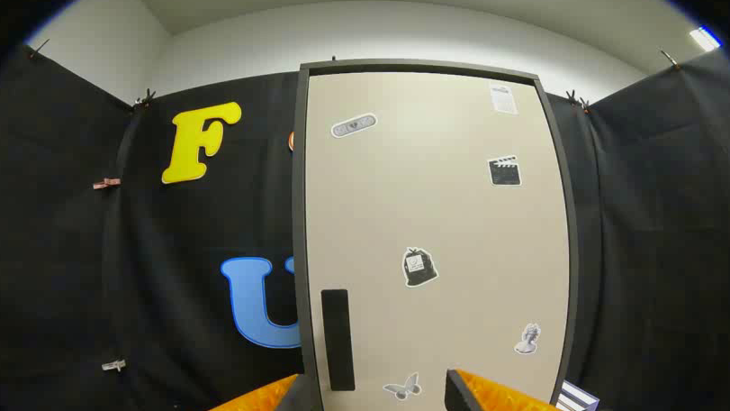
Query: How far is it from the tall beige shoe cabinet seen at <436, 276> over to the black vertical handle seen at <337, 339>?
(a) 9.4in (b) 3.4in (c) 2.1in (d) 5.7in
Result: d
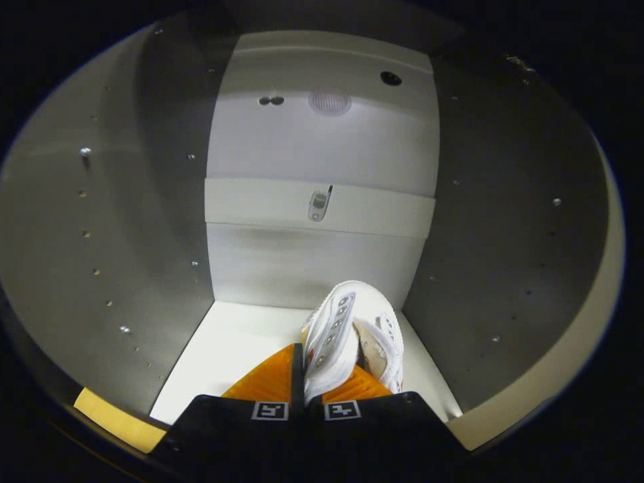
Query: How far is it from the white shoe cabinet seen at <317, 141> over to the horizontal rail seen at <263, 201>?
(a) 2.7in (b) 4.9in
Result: b
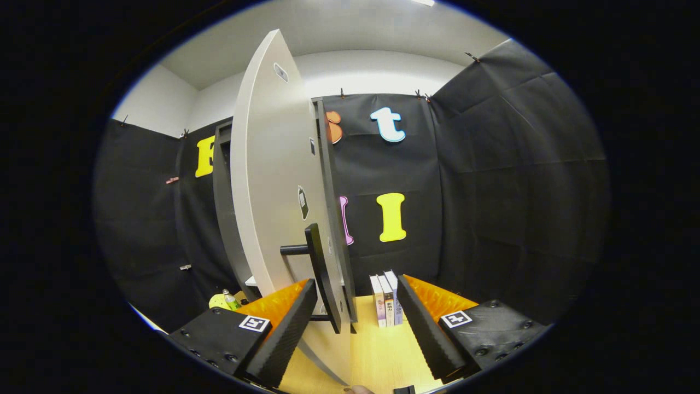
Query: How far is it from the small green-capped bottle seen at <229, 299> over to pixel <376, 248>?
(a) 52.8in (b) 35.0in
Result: b
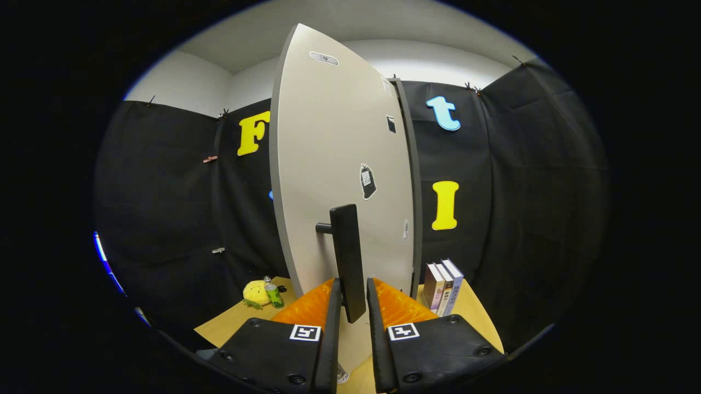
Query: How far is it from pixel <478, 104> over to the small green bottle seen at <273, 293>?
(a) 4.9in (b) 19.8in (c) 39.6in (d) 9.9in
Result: c
